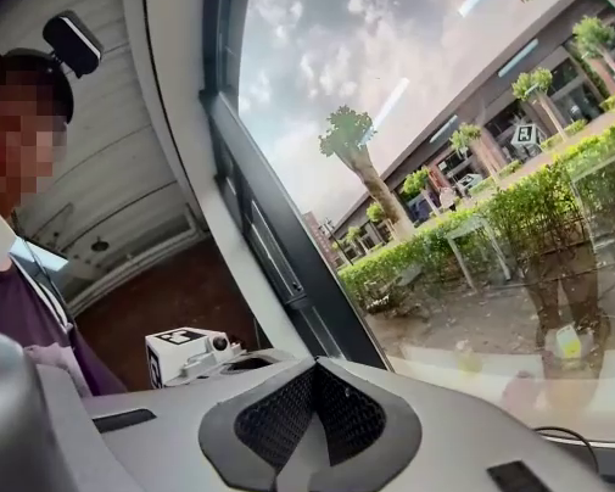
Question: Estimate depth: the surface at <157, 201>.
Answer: 161.6 centimetres

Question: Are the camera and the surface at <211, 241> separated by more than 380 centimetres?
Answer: No

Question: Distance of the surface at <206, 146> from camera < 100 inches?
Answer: Yes

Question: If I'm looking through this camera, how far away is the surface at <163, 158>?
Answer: 131.0 centimetres

